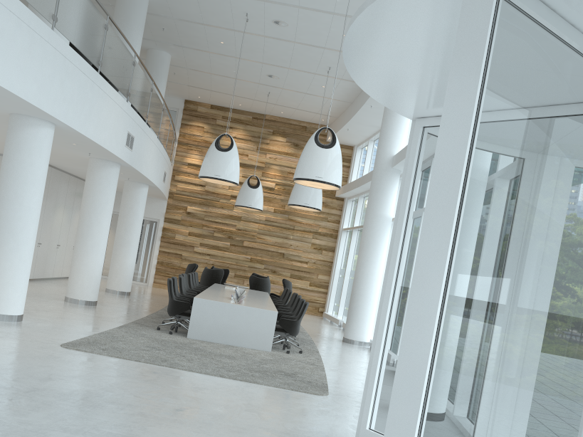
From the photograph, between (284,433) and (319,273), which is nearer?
(284,433)

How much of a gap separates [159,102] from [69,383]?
35.0 feet

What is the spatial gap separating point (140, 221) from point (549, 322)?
15.7 m

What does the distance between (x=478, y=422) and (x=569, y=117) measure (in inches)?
51.4

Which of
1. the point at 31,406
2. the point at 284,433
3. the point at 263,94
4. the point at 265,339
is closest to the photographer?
the point at 31,406

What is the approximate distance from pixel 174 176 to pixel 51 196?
19.2 feet

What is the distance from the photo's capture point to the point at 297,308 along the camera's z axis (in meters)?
12.5

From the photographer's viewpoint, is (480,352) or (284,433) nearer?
(480,352)

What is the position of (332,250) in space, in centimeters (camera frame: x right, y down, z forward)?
(147, 116, 2244)

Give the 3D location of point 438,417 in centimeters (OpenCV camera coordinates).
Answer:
(65, 87, 271)

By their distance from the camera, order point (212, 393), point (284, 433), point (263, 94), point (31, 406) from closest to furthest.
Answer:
point (31, 406)
point (284, 433)
point (212, 393)
point (263, 94)

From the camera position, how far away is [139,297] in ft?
56.4

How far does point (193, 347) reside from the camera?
9980 mm

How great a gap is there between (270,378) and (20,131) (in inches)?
206

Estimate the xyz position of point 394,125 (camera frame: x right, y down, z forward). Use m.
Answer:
(2.43, -2.18, 15.22)

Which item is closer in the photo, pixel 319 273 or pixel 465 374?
pixel 465 374

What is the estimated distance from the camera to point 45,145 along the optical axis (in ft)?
32.0

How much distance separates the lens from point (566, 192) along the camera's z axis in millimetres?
2557

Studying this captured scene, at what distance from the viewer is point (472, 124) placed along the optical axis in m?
2.86

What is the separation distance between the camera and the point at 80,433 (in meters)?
4.78

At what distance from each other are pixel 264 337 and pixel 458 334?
8532mm

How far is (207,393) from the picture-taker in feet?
22.8

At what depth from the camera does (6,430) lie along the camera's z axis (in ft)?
15.0
